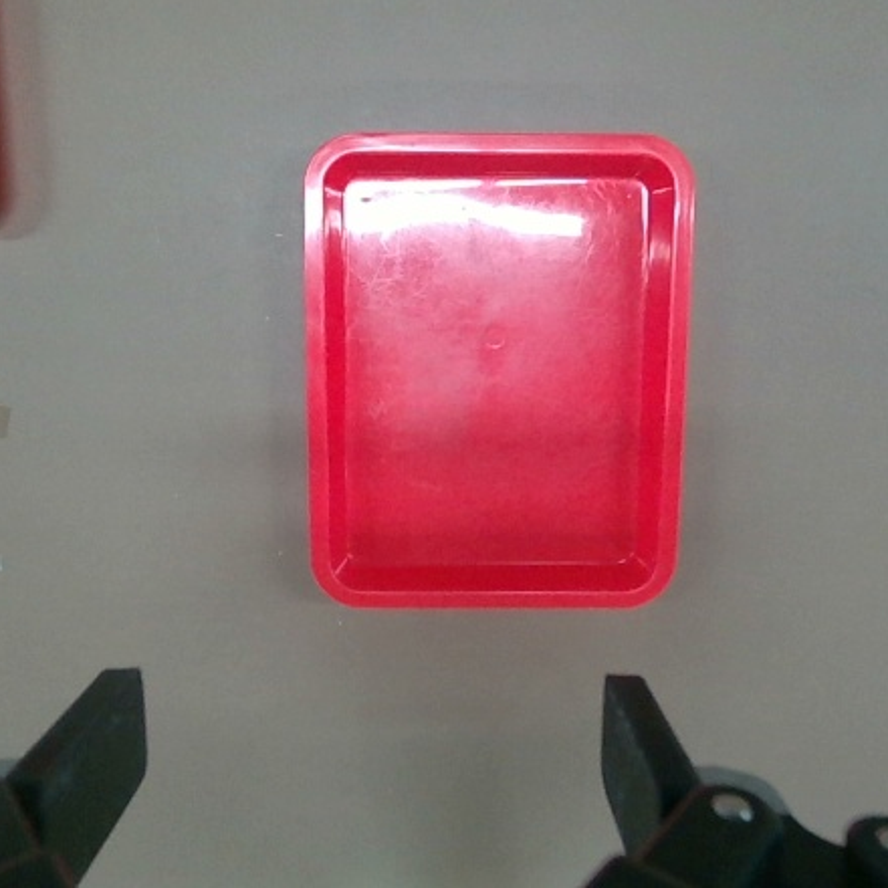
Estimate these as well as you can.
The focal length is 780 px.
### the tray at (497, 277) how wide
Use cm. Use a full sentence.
The tray at (497, 277) is approximately 26.1 cm in width.

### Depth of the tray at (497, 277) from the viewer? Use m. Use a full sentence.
From the viewpoint of this photo, the tray at (497, 277) is 0.562 m away.

